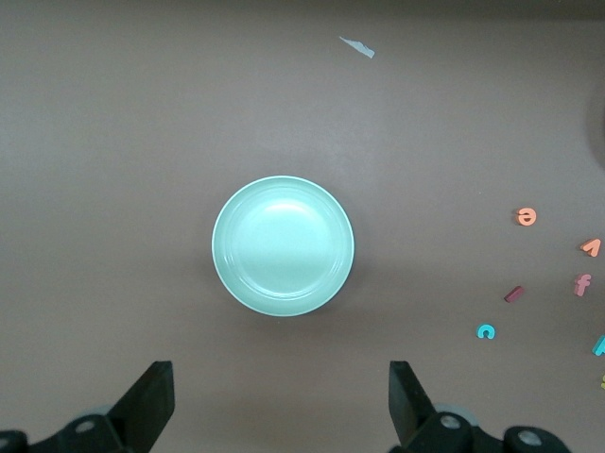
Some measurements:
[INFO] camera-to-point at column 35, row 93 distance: 52.0 cm
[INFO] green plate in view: true
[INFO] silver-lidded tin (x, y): silver-lidded tin not visible
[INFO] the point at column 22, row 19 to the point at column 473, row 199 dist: 68.4 cm
